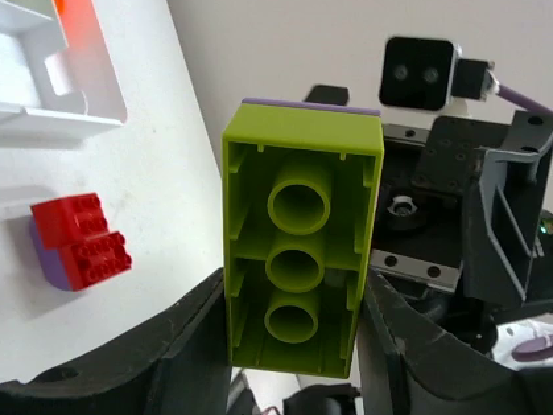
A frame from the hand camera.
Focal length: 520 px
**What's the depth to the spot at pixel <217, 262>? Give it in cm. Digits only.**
67.7

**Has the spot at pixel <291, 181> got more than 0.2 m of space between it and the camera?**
no

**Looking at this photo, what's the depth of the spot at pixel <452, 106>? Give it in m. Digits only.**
0.300

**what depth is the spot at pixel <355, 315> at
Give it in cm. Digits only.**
12.3

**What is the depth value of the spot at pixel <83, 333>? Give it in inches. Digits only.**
15.6

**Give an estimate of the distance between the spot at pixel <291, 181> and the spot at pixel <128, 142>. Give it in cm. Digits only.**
46.8

